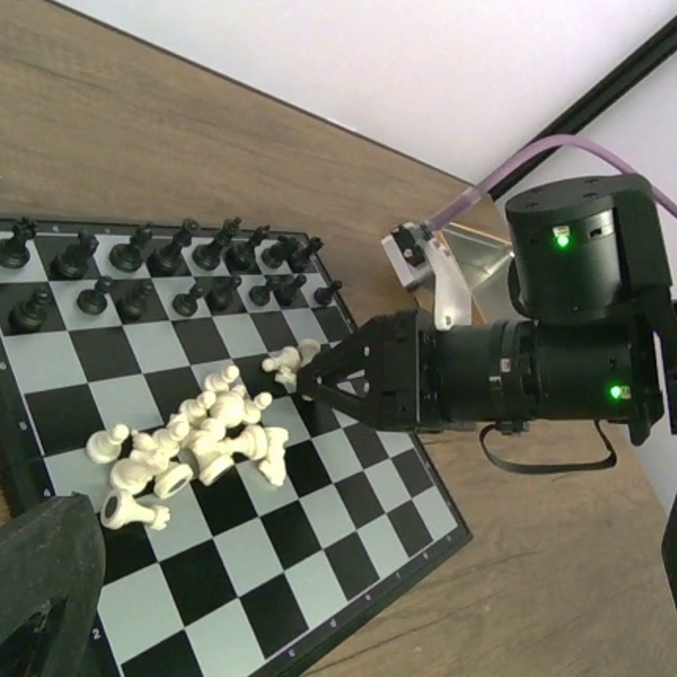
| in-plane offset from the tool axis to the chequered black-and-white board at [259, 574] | 0.063m to the left, 0.190m down |
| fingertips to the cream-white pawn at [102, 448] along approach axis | 0.165m |
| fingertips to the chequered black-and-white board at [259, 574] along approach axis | 0.159m |
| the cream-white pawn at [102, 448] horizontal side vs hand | Left |
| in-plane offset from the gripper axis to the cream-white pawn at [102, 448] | 0.133m to the left, 0.113m down |
